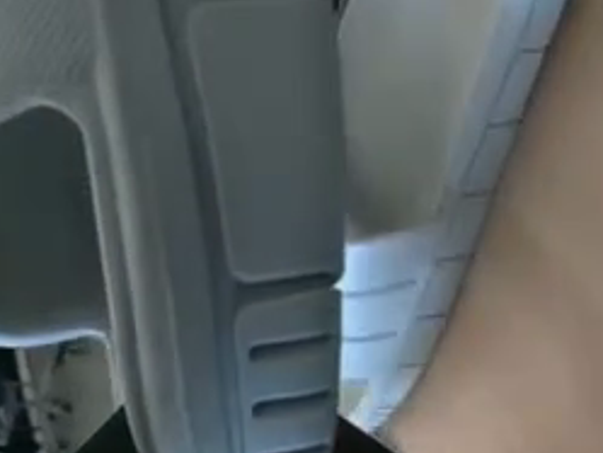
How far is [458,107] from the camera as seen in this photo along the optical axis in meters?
0.267

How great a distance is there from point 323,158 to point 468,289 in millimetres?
256

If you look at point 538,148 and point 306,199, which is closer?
point 306,199

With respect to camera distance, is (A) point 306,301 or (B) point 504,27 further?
(B) point 504,27

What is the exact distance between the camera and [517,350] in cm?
29.9

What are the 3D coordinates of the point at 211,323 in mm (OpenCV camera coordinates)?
(-8, 9, 69)

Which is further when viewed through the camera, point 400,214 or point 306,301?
point 400,214

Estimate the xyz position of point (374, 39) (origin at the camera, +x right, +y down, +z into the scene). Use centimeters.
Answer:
(2.5, -6.8, 30.3)

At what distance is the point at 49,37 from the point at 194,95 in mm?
13

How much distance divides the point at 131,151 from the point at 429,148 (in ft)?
0.727

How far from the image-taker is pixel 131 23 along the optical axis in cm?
6.5

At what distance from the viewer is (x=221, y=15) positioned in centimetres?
6.7

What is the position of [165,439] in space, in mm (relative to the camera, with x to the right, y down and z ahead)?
(-12, 20, 70)

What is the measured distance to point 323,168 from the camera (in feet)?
0.236

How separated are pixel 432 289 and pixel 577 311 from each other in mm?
52

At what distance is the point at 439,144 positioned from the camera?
0.276 metres

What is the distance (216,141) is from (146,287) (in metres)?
0.014

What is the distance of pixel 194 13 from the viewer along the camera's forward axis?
0.066m

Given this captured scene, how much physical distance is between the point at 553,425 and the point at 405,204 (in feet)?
0.295

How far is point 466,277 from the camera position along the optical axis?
0.318m

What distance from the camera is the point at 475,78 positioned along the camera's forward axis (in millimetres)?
261
